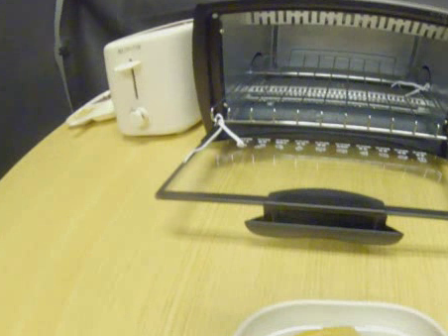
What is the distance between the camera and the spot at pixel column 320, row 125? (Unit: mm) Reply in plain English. Depth: 304 millimeters.
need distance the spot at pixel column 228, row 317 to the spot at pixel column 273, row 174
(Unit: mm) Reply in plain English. It's about 172 millimeters.
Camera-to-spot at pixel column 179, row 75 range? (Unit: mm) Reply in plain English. The depth is 342 millimeters.
